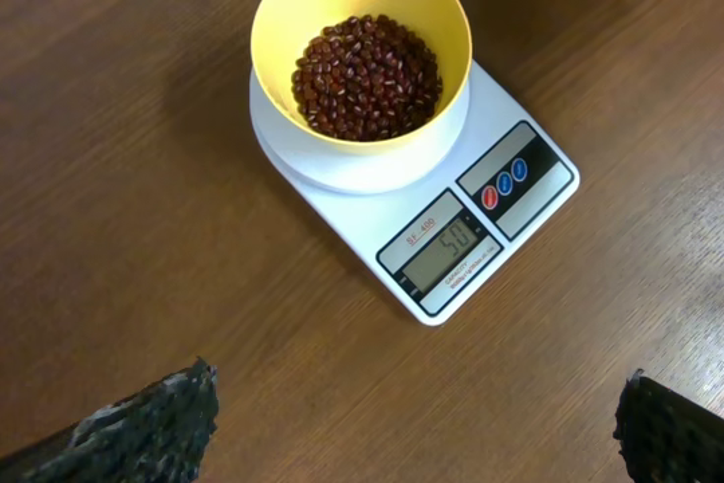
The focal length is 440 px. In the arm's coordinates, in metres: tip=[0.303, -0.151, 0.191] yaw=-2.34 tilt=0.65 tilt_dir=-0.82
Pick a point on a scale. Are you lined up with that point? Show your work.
Scale: at (433, 207)
Spot straight below the gripper: (411, 351)
Gap right in the picture ≈ 0.013 m
Gap up in the picture ≈ 0.093 m
Picture right, in the arm's axes = (cos(yaw), sin(yaw)) = (cos(-2.34), sin(-2.34)) = (-0.696, -0.718)
Picture up, in the arm's axes = (-sin(yaw), cos(yaw)) = (0.718, -0.696)
Move = gap right × picture right + gap up × picture up = 0.013 × (-0.696, -0.718) + 0.093 × (0.718, -0.696) = (0.058, -0.074) m
Target = tip + move = (0.303, -0.151) + (0.058, -0.074) = (0.361, -0.225) m
Distance to move = √(0.058² + (-0.074)²) = 0.094 m
Lined up (within 0.02 m)? 0.094 ≥ 0.02, so no
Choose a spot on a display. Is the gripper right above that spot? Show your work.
Display: at (455, 240)
Spot straight below the gripper: (411, 351)
Gap right in the picture ≈ 0.028 m
Gap up in the picture ≈ 0.072 m
Picture right, in the arm's axes = (cos(yaw), sin(yaw)) = (cos(-2.34), sin(-2.34)) = (-0.696, -0.718)
Picture up, in the arm's axes = (-sin(yaw), cos(yaw)) = (0.718, -0.696)
Move = gap right × picture right + gap up × picture up = 0.028 × (-0.696, -0.718) + 0.072 × (0.718, -0.696) = (0.032, -0.070) m
Target = tip + move = (0.303, -0.151) + (0.032, -0.070) = (0.335, -0.221) m
Distance to move = √(0.032² + (-0.070)²) = 0.077 m
Lined up (within 0.02 m)? 0.077 ≥ 0.02, so no
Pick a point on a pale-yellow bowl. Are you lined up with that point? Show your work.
Pale-yellow bowl: at (291, 20)
Spot straight below the gripper: (411, 351)
Gap right in the picture ≈ -0.074 m
Gap up in the picture ≈ 0.191 m
Picture right, in the arm's axes = (cos(yaw), sin(yaw)) = (cos(-2.34), sin(-2.34)) = (-0.696, -0.718)
Picture up, in the arm's axes = (-sin(yaw), cos(yaw)) = (0.718, -0.696)
Move = gap right × picture right + gap up × picture up = -0.074 × (-0.696, -0.718) + 0.191 × (0.718, -0.696) = (0.189, -0.080) m
Target = tip + move = (0.303, -0.151) + (0.189, -0.080) = (0.492, -0.231) m
Distance to move = √(0.189² + (-0.080)²) = 0.205 m
Lined up (within 0.02 m)? 0.205 ≥ 0.02, so no
